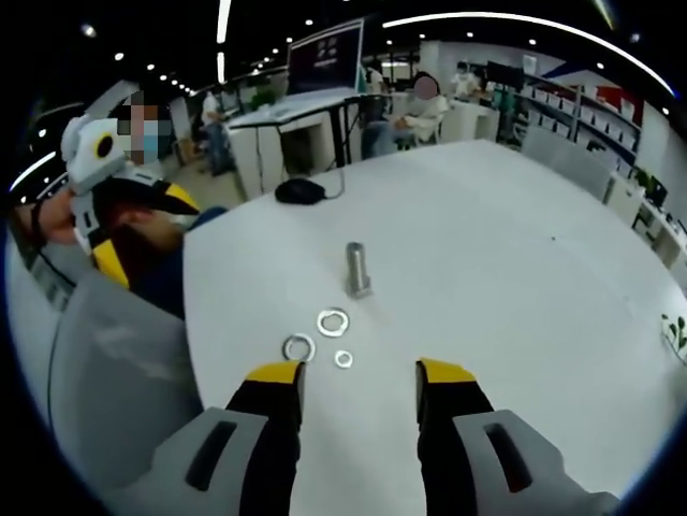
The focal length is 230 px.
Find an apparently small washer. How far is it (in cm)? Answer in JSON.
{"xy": [298, 338], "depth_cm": 23.1}
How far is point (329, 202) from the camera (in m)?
0.43
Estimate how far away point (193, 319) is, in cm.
25.0
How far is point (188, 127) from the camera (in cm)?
300.0
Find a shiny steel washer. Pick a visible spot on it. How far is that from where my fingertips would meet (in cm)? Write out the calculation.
Where the fingertips would meet: at (358, 366), depth ≈ 12.5 cm
Shiny steel washer: at (333, 312), depth ≈ 25.2 cm
Ahead = object depth − fingertip depth = 25.2 − 12.5 = 12.7 cm
Right of the fingertips ≈ -2.5 cm
Down from the fingertips ≈ -0.5 cm
Straight-line distance = √(ahead² + right² + down²) = √(12.7² + (-2.5)² + (-0.5)²) = 13.0 cm
